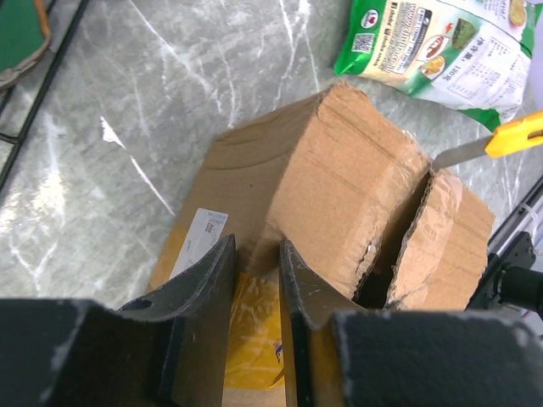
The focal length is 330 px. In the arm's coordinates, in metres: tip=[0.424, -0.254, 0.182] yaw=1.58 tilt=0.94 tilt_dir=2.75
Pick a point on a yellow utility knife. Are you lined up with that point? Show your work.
Yellow utility knife: pixel (519, 135)
Where the gripper would land, going straight down: (257, 245)
Error right in the picture ≈ 0.118 m
Error up in the picture ≈ 0.052 m
Picture right, in the arm's axes = (cos(yaw), sin(yaw)) = (cos(1.58), sin(1.58)) = (-0.009, 1.000)
Picture up, in the arm's axes = (-sin(yaw), cos(yaw)) = (-1.000, -0.009)
Move = error right × picture right + error up × picture up = 0.118 × (-0.009, 1.000) + 0.052 × (-1.000, -0.009) = (-0.053, 0.118) m
Goal = tip + move = (0.424, -0.254) + (-0.053, 0.118) = (0.371, -0.136) m
Length of the move = √((-0.053)² + 0.118²) = 0.129 m
Lined up (within 0.02 m)? 0.129 ≥ 0.02, so no
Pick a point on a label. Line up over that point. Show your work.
Label: pixel (208, 224)
Where the gripper would land, going straight down: (257, 245)
Error right in the picture ≈ -0.006 m
Error up in the picture ≈ 0.004 m
Picture right, in the arm's axes = (cos(yaw), sin(yaw)) = (cos(1.58), sin(1.58)) = (-0.009, 1.000)
Picture up, in the arm's axes = (-sin(yaw), cos(yaw)) = (-1.000, -0.009)
Move = error right × picture right + error up × picture up = -0.006 × (-0.009, 1.000) + 0.004 × (-1.000, -0.009) = (-0.004, -0.006) m
Goal = tip + move = (0.424, -0.254) + (-0.004, -0.006) = (0.420, -0.260) m
Length of the move = √((-0.004)² + (-0.006)²) = 0.007 m
Already lined up (within 0.02 m)? 0.007 < 0.02, so yes
